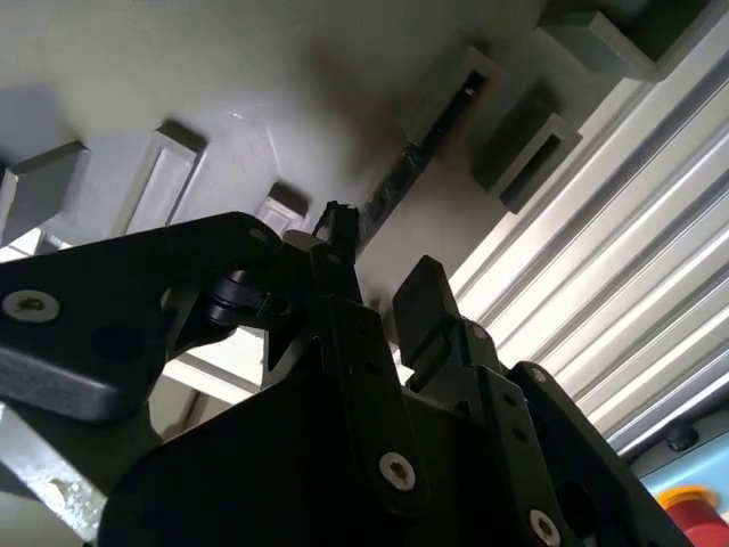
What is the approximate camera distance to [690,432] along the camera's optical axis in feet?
0.842

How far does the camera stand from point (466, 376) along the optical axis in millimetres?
99

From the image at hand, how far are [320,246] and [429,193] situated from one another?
3.31 inches

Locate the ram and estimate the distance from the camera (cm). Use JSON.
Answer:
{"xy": [396, 177], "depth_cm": 17.4}

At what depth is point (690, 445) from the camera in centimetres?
24.8

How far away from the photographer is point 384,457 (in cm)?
6.4

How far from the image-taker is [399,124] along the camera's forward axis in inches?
6.85

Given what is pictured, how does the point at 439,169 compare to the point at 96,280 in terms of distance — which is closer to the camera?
the point at 96,280

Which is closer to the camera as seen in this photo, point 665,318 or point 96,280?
point 96,280

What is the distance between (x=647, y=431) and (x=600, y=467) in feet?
0.758

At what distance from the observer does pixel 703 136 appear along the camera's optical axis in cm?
18.4

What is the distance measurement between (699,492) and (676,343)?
85mm

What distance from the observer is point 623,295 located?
0.223m

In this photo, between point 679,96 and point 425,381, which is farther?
point 679,96

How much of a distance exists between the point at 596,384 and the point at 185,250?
0.794 ft

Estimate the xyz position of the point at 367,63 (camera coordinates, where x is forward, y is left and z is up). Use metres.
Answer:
(0.163, -0.002, 0.076)

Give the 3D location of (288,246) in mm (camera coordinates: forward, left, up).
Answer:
(112, 19, 6)

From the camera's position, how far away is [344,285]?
10.7 cm
